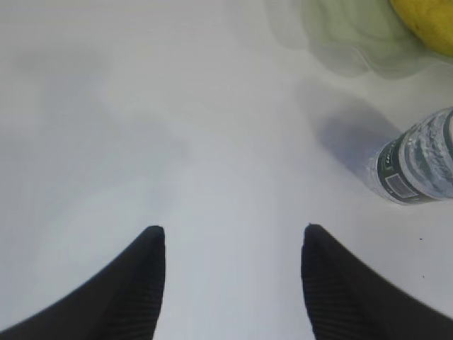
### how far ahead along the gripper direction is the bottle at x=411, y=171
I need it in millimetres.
Approximately 123 mm

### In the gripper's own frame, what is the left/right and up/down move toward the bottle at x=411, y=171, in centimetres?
12.5 cm right / 2.2 cm down

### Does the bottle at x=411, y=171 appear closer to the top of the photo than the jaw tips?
Yes

